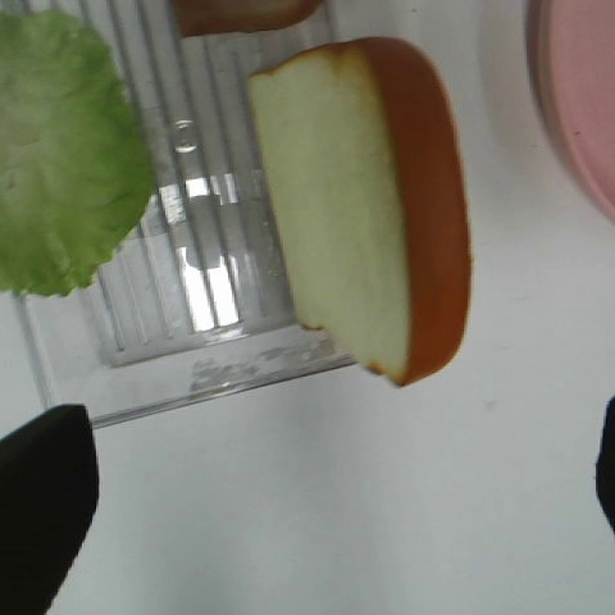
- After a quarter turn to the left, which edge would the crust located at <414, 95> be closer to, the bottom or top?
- top
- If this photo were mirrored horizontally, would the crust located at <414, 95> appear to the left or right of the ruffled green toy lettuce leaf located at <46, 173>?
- left
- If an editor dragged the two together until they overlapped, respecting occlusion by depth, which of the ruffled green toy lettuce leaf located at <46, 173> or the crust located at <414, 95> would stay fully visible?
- the crust
